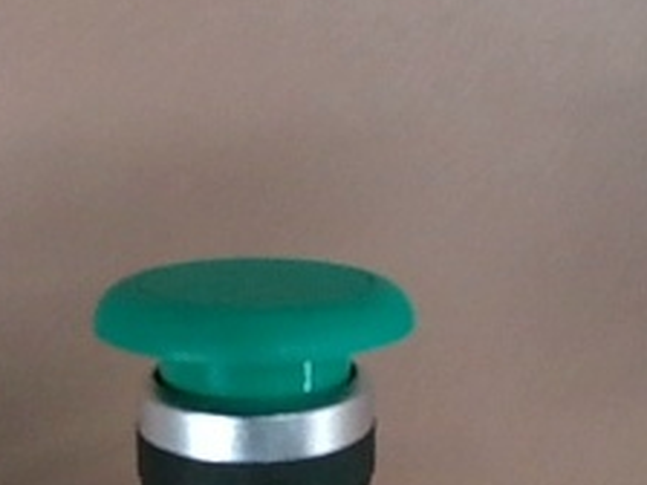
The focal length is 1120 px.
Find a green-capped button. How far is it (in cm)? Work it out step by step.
Location: (244, 333)
Endpoints: (99, 334), (402, 334)
Size in pixels = 402 - 99 = 303 px
True size: about 3.6 cm
Distance = focal length * true size / size in pixels = 1120 * 3.6 / 303 = 13.3 cm
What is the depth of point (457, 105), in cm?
28.5
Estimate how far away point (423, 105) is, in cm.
28.5
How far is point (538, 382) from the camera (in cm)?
29.8
